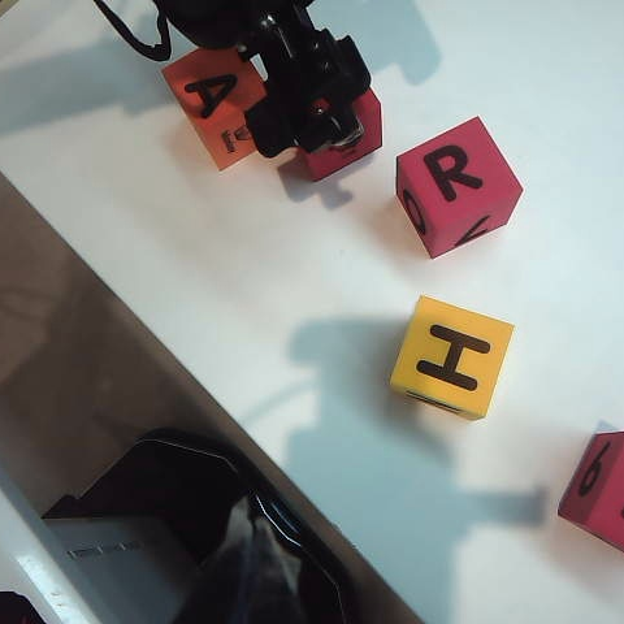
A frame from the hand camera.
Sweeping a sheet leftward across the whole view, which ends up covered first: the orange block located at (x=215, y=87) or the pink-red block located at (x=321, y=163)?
The pink-red block

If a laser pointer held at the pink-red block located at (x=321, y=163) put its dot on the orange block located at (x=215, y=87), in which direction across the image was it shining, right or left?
Left

